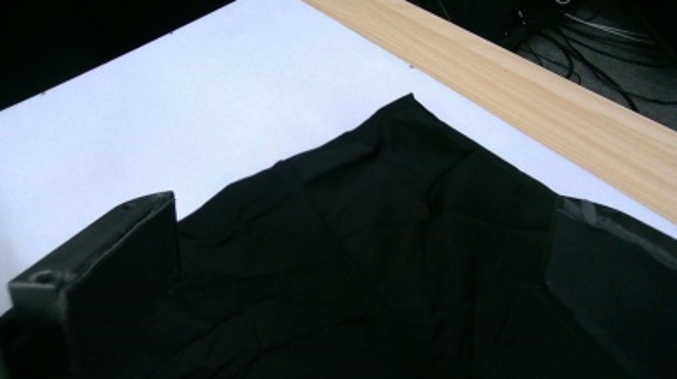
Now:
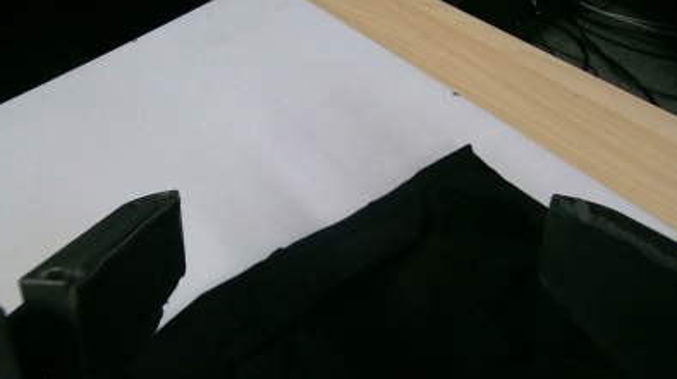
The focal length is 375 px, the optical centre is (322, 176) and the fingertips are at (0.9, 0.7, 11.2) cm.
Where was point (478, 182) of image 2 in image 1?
[416, 116]
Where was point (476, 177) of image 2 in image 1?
[415, 113]
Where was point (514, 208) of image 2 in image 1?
[439, 132]
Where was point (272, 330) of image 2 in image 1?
[275, 203]
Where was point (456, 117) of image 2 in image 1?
[410, 81]
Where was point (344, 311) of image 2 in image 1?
[323, 193]
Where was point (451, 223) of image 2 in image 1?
[397, 143]
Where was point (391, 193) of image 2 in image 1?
[359, 126]
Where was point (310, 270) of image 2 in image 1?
[301, 169]
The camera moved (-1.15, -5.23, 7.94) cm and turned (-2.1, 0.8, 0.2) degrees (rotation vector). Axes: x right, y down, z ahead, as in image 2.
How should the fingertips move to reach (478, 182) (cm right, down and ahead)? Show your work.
In image 1: (416, 116)
Lens distortion: small
Without the rotation = (416, 116) rotated by (2.1, -0.8, -0.2) degrees = (411, 102)
Disparity in y = 102 - 182 = -80 px
Pixels from centre = 102 - 176 = -74 px
Depth = (focal length * move down - pixels from centre * move ahead) / disparity = (375 * (-5.23) - (-74) * 7.94) / (-80) = (-1961.25 - (-587.56)) / (-80) = -1373.69 / (-80) = 17.2 cm
Right of the camera = (x - centre x) * depth / focal length = (478 - 322) * 17.2 / 375 = 7.2 cm
Down from the camera = (y - centre y) * depth / focal length = (182 - 176) * 17.2 / 375 = 0.3 cm
From the fingertips = (right, down, depth) - fingertips = (7.2, 0.3, 17.2) - (0.9, 0.7, 11.2) = (6.3, -0.4, 6.0) cm
Between the fingers? no
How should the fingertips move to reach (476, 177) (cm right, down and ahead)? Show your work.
In image 1: (415, 113)
Lens distortion: small
Without the rotation = (415, 113) rotated by (2.1, -0.8, -0.2) degrees = (410, 99)
Disparity in y = 99 - 177 = -78 px
Pixels from centre = 99 - 176 = -77 px
Depth = (focal length * move down - pixels from centre * move ahead) / disparity = (375 * (-5.23) - (-77) * 7.94) / (-78) = (-1961.25 - (-611.38)) / (-78) = -1349.87 / (-78) = 17.3 cm
Right of the camera = (x - centre x) * depth / focal length = (476 - 322) * 17.3 / 375 = 7.1 cm
Down from the camera = (y - centre y) * depth / focal length = (177 - 176) * 17.3 / 375 = 0.0 cm
From the fingertips = (right, down, depth) - fingertips = (7.1, 0.0, 17.3) - (0.9, 0.7, 11.2) = (6.2, -0.7, 6.1) cm
Between the fingers? no
